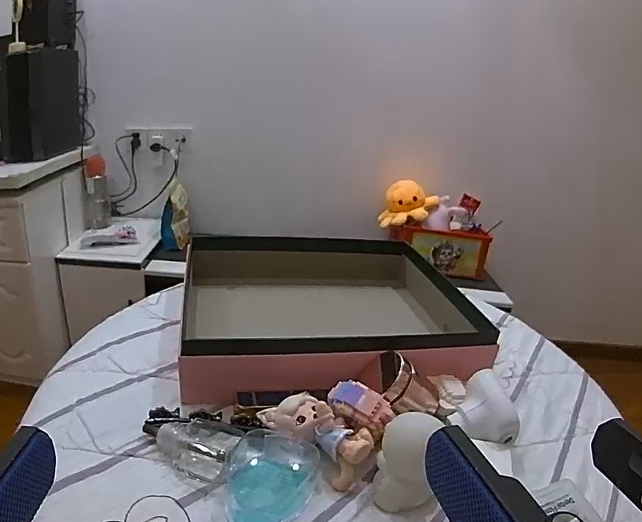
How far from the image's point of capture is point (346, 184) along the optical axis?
5.243ft

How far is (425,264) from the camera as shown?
534 millimetres

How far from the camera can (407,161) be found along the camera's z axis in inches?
62.20

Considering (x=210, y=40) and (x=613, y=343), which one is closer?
(x=210, y=40)

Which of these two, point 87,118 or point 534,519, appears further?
point 87,118

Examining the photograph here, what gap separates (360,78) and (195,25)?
0.595 meters

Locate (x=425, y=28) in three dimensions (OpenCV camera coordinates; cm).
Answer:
(40.2, -81.7, 141.2)

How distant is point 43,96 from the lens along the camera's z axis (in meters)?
1.131

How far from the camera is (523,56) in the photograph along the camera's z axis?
1.450m

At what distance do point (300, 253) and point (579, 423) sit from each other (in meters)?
0.378

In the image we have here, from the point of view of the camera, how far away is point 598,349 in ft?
6.284

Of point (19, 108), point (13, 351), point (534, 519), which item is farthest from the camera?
point (13, 351)

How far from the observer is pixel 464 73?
147.4 centimetres

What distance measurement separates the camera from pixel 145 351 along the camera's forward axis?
384mm

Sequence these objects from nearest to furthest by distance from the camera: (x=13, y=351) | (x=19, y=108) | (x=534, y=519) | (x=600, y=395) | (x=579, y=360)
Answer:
(x=534, y=519) < (x=600, y=395) < (x=19, y=108) < (x=13, y=351) < (x=579, y=360)

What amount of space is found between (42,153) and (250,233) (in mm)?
794

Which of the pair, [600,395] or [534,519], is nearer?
[534,519]

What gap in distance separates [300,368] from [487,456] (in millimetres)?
161

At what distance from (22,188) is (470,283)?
142.9cm

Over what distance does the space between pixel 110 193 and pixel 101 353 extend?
134.0 cm

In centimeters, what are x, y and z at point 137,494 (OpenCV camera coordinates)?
(-11.1, 14.6, 23.6)

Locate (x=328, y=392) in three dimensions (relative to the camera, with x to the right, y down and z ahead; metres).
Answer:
(0.008, 0.106, 0.353)

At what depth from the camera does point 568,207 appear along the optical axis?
5.461 ft
